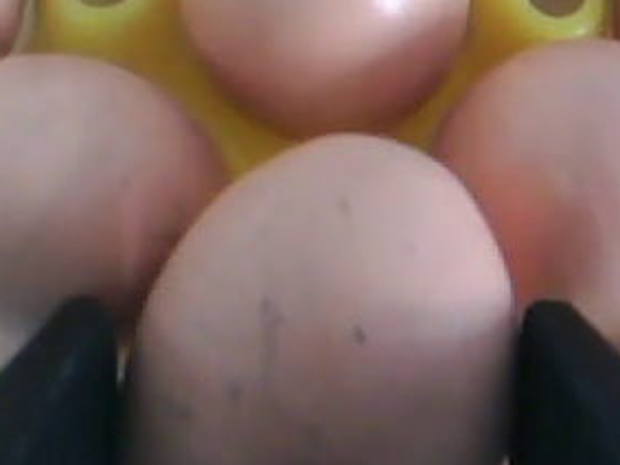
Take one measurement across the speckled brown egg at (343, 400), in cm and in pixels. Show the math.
Actual size: about 3.7 cm
Edges: (130, 385), (506, 412)
Size in pixels = sqrt((506 - 130)^2 + (412 - 385)^2) = 377 px
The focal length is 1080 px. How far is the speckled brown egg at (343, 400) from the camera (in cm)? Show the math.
Depth = focal length * actual size / size in pixels = 1080 * 3.7 / 377 = 10.6 cm
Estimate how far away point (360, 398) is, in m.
0.099
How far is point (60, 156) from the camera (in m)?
0.125
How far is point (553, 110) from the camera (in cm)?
13.0
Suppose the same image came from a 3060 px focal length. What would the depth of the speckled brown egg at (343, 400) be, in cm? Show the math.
Depth = focal length * actual size / size in pixels = 3060 * 3.7 / 377 = 30.0 cm
